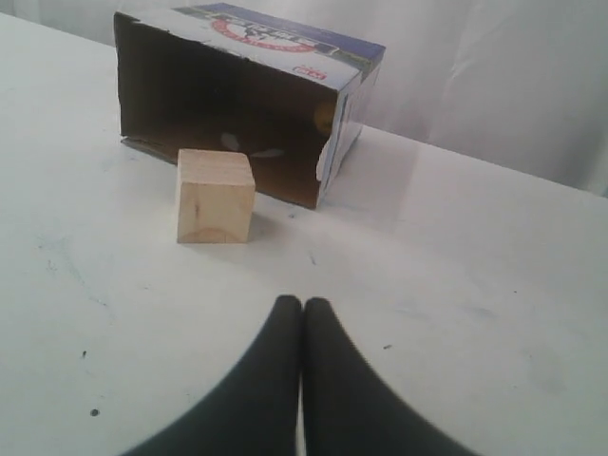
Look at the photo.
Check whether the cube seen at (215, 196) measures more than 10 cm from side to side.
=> No
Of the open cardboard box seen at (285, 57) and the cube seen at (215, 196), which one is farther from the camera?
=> That would be the open cardboard box.
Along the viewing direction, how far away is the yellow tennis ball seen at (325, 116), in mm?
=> The camera is 429 mm from the yellow tennis ball seen at (325, 116).
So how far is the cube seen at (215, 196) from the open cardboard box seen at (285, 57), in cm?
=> Approximately 17.0 cm.
